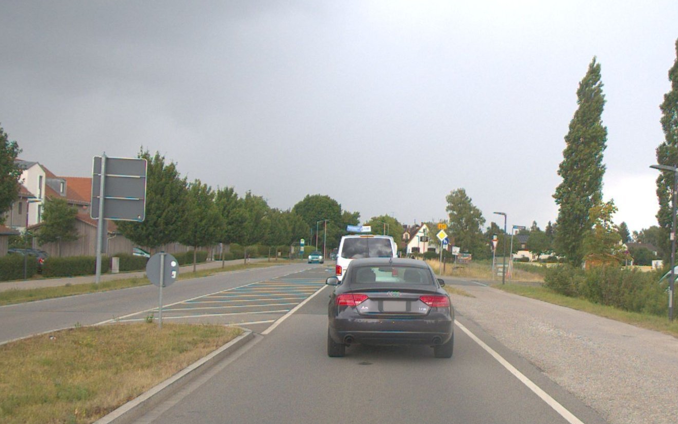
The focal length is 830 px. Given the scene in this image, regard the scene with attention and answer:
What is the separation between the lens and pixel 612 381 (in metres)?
10.3

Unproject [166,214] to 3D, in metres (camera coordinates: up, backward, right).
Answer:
(-0.14, -51.38, -10.41)

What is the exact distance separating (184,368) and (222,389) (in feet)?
3.21

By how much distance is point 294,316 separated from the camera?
744 inches

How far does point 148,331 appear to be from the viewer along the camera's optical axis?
1474 centimetres

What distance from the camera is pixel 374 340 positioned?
35.8 ft

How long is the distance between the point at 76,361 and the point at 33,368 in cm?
92

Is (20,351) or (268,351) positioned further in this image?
(268,351)

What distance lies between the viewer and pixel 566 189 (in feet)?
194

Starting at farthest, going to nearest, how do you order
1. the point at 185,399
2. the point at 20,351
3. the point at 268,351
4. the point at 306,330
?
the point at 306,330 > the point at 268,351 > the point at 20,351 > the point at 185,399

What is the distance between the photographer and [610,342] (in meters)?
16.1

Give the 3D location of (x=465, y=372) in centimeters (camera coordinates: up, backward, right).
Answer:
(-194, -1044, 161)

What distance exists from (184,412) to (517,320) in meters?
13.7

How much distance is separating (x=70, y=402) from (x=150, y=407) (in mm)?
715

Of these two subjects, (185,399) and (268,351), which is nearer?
(185,399)

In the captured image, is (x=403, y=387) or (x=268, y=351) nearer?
(x=403, y=387)

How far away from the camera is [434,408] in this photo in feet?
26.1

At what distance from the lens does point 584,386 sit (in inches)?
389

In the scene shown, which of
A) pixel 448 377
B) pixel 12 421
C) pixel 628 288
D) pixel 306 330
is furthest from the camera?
pixel 628 288

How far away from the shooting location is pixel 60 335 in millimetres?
13948

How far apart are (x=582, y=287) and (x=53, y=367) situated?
32.0 m

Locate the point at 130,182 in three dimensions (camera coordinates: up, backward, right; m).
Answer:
(1.31, -40.36, -9.88)

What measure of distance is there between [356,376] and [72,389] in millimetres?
3565
